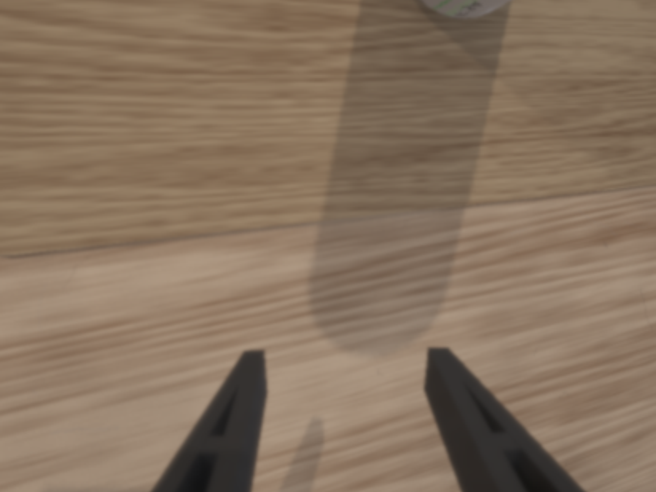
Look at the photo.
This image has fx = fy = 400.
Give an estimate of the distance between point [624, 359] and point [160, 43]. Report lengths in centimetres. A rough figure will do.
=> 24 centimetres
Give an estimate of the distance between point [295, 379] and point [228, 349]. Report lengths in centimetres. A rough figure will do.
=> 3 centimetres
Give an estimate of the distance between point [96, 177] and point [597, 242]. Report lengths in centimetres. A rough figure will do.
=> 20 centimetres
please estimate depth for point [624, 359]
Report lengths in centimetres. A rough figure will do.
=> 20 centimetres
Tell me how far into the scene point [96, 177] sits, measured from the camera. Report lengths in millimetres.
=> 112 millimetres
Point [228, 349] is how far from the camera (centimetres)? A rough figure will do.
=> 13 centimetres
